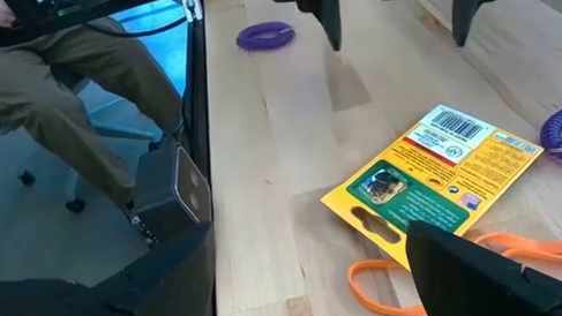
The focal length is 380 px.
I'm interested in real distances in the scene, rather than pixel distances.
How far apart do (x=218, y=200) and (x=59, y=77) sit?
1.211 metres

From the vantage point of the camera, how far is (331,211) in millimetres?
230

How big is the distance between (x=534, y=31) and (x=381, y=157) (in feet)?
0.629

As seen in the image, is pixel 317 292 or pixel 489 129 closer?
pixel 317 292

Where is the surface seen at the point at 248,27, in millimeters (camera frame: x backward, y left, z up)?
(-411, 35, 143)

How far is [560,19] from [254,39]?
0.900 feet

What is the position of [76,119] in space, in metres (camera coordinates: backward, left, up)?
(-1.055, 0.578, 0.109)

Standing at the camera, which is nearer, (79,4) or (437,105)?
(437,105)

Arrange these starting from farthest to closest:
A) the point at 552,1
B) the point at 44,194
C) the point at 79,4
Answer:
the point at 44,194 → the point at 79,4 → the point at 552,1

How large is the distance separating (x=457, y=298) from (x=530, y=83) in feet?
0.820

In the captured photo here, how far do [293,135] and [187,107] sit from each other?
11.6cm

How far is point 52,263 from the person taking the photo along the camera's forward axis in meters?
1.320

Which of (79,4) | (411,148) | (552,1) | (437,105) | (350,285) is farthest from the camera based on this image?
(79,4)

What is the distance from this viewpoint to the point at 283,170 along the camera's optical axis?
10.36 inches

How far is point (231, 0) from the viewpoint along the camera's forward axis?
0.489m

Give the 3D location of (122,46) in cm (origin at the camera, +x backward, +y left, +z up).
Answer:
(-122.1, 51.5, 36.3)

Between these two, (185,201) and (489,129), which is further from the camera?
(489,129)

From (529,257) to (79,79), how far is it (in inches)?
54.86

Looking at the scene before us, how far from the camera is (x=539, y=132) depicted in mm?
236

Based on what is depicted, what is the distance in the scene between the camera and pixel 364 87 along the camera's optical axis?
30.7 cm

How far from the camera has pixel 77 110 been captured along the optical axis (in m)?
1.067

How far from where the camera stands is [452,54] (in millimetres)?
310

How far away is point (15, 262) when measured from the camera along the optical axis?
136.3 cm
